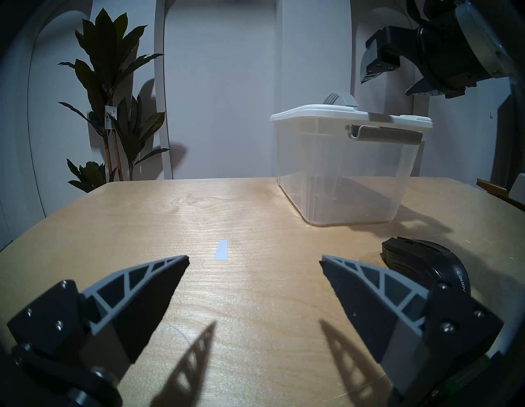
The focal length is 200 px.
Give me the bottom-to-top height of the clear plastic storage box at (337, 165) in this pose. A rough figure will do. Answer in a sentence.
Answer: I'd say 6 in.
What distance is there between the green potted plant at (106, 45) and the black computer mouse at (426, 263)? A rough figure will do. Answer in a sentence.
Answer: I get 54 in.
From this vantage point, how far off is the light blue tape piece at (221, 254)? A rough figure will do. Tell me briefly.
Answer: Maybe 9 in.
